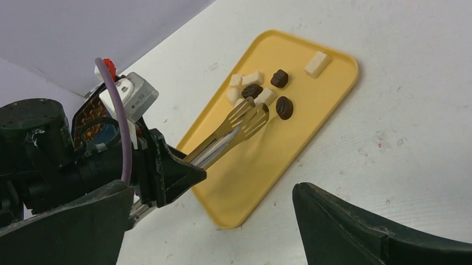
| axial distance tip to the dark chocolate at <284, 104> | 238 millimeters |
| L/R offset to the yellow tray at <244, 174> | right 46 millimeters |
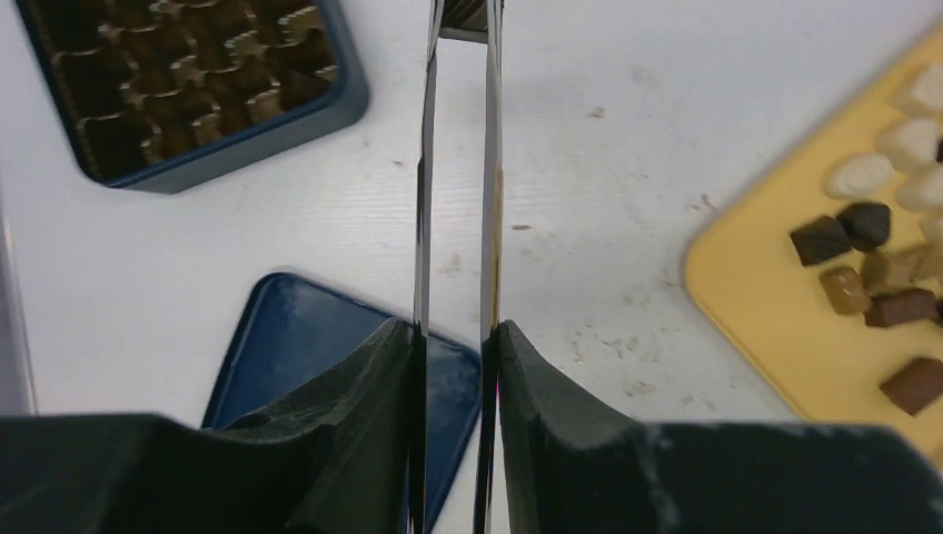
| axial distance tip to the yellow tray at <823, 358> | 81 millimeters |
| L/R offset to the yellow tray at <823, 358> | right 245 millimeters |
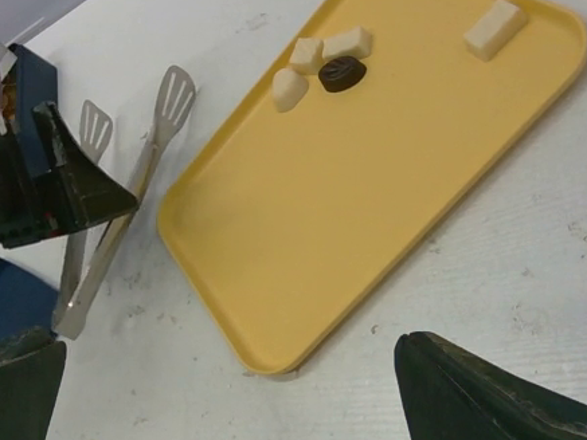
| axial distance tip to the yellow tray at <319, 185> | 246 millimeters |
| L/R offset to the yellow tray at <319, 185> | right 65 millimeters |
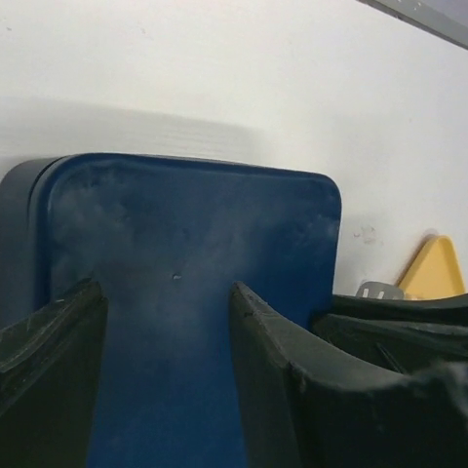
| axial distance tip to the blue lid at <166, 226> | 42 millimeters |
